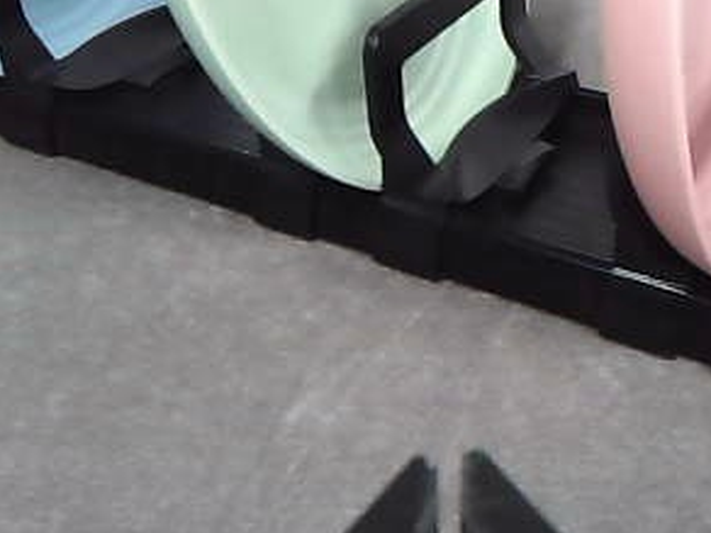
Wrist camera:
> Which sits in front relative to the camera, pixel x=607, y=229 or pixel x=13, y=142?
pixel x=607, y=229
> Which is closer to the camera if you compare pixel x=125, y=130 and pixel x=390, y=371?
pixel x=390, y=371
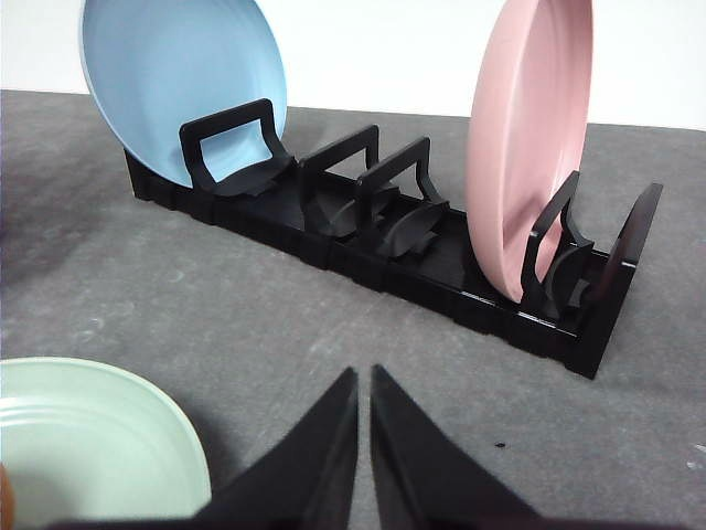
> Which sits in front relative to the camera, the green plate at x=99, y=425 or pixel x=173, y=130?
green plate at x=99, y=425
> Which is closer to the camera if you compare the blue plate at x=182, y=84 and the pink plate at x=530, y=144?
pink plate
